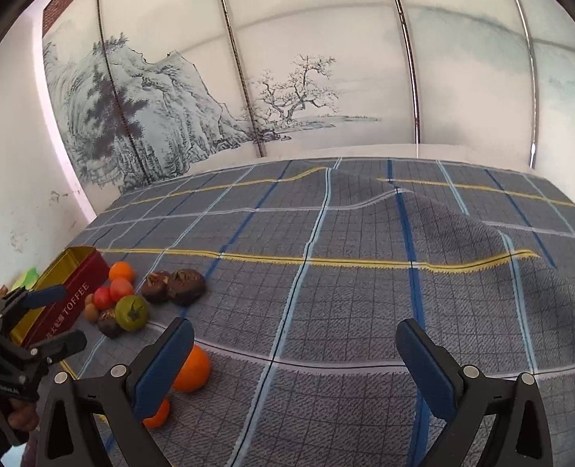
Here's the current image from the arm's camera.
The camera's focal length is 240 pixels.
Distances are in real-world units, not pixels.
Question: I want to know how far the spot at (291, 306) is from the spot at (255, 343). Use a full sentence.
Answer: The actual distance between the spot at (291, 306) and the spot at (255, 343) is close to 1.7 in.

Question: What is the Euclidean distance between the spot at (446, 107) and the spot at (324, 430)? Use a full sentence.
Answer: The direct distance between the spot at (446, 107) and the spot at (324, 430) works out to 30.4 in.

Question: How far does the camera sit from the spot at (446, 107)? Use a full sentence.
Answer: The spot at (446, 107) is at a depth of 20.3 in.

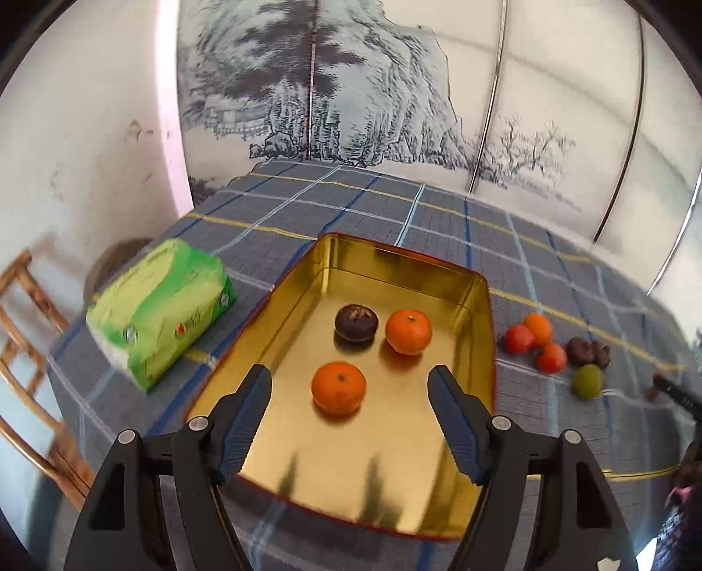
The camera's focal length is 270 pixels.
Question: I want to know how far the spot at (135, 159) is from the spot at (575, 231). Use a full sentence.
Answer: The actual distance between the spot at (135, 159) and the spot at (575, 231) is close to 58.5 in.

Question: What is the Euclidean distance between the spot at (561, 296) and the spot at (483, 341)? Use a full sentence.
Answer: The direct distance between the spot at (561, 296) and the spot at (483, 341) works out to 9.6 in.

Question: How far does the camera sit from the spot at (135, 159)? Use a full sentence.
Answer: The spot at (135, 159) is at a depth of 24.2 in.

